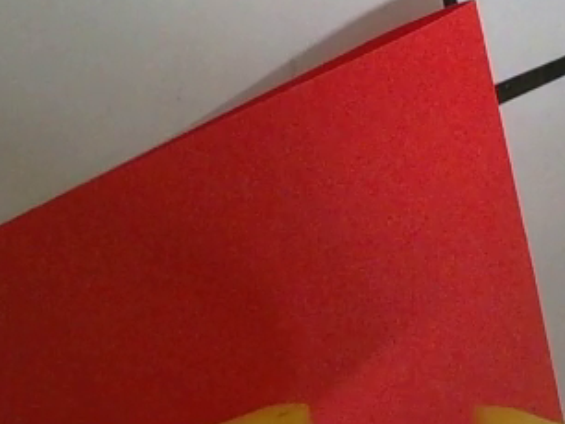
Query: What's the z-distance of point 26,13 from the camera? Tell me briefly.
Result: 7.6 centimeters, roughly.
Query: i need the depth for point 482,212
Answer in a sentence.
Result: It's about 12.6 centimeters away.
Query: How far from the camera would you say point 384,290 is? Answer in a sentence.
Result: I'd say 11.2 centimeters.
Query: distance camera point 78,152
Tell me briefly.
Result: Roughly 8.1 centimeters from the viewpoint.
Query: Please tell me the depth of point 497,144 as seen from the camera. Tell me briefly.
Result: Approximately 12.7 centimeters.
Query: Range to point 69,223? Tell me briefly.
Result: Estimated at 8.0 centimeters.
Query: Tell me the distance from the viewpoint to point 545,273. Answer in a sentence.
Result: Its depth is about 14.6 centimeters.
